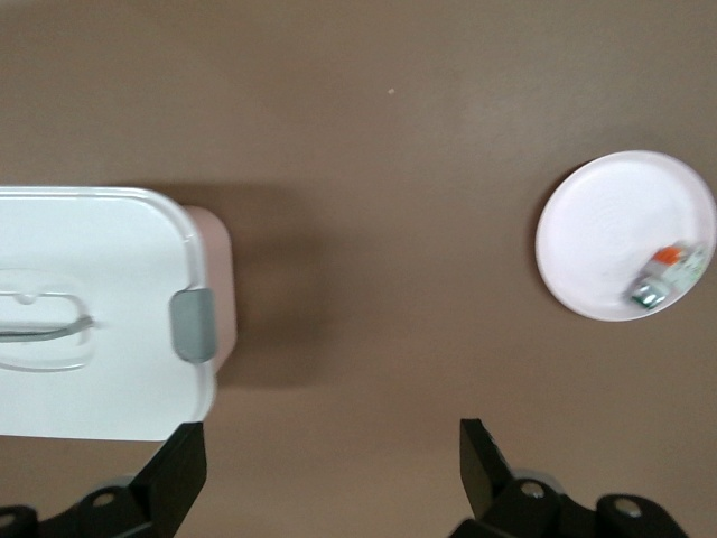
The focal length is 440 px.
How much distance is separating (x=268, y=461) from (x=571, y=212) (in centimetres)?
49.0

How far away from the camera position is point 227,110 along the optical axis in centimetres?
49.1

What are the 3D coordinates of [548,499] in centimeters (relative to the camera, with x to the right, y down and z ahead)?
(4.4, 5.3, 10.0)

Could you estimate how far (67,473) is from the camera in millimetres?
606

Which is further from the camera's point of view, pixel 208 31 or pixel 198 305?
pixel 208 31

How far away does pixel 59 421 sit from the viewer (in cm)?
41.4

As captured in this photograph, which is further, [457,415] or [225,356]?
[457,415]

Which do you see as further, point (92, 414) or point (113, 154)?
point (113, 154)

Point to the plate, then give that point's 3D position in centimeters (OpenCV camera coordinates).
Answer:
(605,224), at (27.3, -5.1, 48.0)

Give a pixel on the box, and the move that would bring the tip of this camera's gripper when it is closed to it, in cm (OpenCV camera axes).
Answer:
(89,315), offset (-23.3, -2.0, 22.2)

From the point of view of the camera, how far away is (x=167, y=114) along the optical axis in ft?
1.631

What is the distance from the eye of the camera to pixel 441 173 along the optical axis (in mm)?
486

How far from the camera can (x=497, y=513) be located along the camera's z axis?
9.5 cm

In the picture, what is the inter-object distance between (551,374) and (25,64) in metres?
0.719

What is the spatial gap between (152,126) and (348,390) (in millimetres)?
395

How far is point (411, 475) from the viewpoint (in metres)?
0.563

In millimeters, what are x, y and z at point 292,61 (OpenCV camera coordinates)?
(-75, -231, 475)

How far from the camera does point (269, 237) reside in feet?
1.695

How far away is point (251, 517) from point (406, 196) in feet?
1.581
